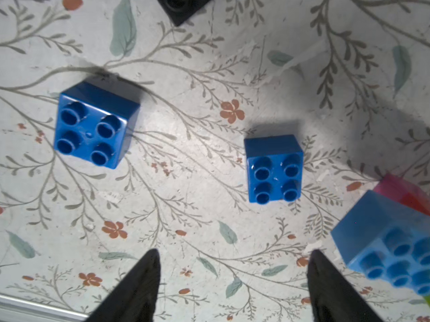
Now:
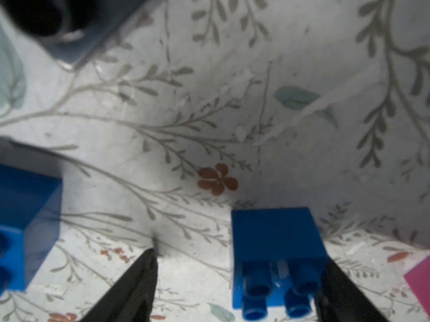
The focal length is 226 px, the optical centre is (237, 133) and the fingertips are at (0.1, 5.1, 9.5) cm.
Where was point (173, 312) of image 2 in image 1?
[192, 227]
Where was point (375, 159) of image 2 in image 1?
[329, 103]
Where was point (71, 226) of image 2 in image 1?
[137, 141]
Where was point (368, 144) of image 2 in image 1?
[323, 91]
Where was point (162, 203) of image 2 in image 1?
[196, 127]
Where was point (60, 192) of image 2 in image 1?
[137, 113]
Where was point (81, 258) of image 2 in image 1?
[138, 169]
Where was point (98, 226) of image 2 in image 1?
[154, 142]
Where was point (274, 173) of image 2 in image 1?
[267, 108]
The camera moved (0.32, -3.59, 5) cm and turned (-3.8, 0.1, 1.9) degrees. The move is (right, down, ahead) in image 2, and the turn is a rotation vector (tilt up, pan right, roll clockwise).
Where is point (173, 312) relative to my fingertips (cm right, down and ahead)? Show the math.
Match in image 1: (192, 227)
Lens distortion: small
Corrected for the turn = (192, 227) rotated by (3.8, -0.1, -1.9) degrees = (196, 211)
Disparity in y = 211 − 312 = -101 px
Pixels from centre = 211 − 133 = 78 px
Depth = (focal length × move down − pixels from centre × move ahead) / disparity = (226 × (-3.59) − 78 × 5) / (-101) = (-811.34 − 390) / (-101) = -1201.34 / (-101) = 11.9 cm
Right of the camera ≈ -3.4 cm
Down from the camera ≈ 8.8 cm
From the fingertips = (right, down, depth) − fingertips = (-3.4, 8.8, 11.9) − (0.1, 5.1, 9.5) = (-3.5, 3.7, 2.4) cm
Is that point where the fingertips would close? no
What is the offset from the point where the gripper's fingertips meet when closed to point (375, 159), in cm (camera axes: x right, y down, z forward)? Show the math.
Match in image 1: (329, 103)
Lens distortion: small
Corrected for the turn = (329, 103) rotated by (3.8, -0.1, -1.9) degrees = (328, 85)
Disparity in y = 85 − 159 = -74 px
Pixels from centre = 85 − 133 = -48 px
Depth = (focal length × move down − pixels from centre × move ahead) / disparity = (226 × (-3.59) − (-48) × 5) / (-74) = (-811.34 − (-240)) / (-74) = -571.34 / (-74) = 7.7 cm
Right of the camera = (x − centre x) × depth / focal length = (375 − 237) × 7.7 / 226 = 4.7 cm
Down from the camera = (y − centre y) × depth / focal length = (159 − 133) × 7.7 / 226 = 0.9 cm
From the fingertips = (right, down, depth) − fingertips = (4.7, 0.9, 7.7) − (0.1, 5.1, 9.5) = (4.6, -4.2, -1.8) cm
Is that point where the fingertips would close? no
